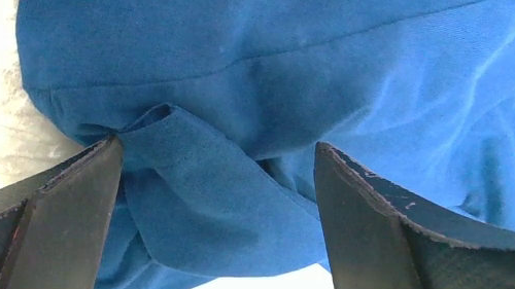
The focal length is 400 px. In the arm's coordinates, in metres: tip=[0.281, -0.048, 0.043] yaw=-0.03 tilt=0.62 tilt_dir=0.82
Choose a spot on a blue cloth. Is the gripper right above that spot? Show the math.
Blue cloth: pixel (230, 10)
Going straight down, the gripper lands at: (206, 136)
Offset right in the image ≈ 0.016 m
Offset up in the image ≈ 0.044 m
Image right, in the arm's axes = (cos(yaw), sin(yaw)) = (cos(-0.03), sin(-0.03)) = (1.000, -0.030)
Image up, in the arm's axes = (-sin(yaw), cos(yaw)) = (0.030, 1.000)
Move = offset right × image right + offset up × image up = 0.016 × (1.000, -0.030) + 0.044 × (0.030, 1.000) = (0.017, 0.044) m
New position = tip + move = (0.281, -0.048) + (0.017, 0.044) = (0.298, -0.004) m
Length of the move = √(0.017² + 0.044²) = 0.047 m
Lined up (within 0.02 m)? 0.047 ≥ 0.02, so no
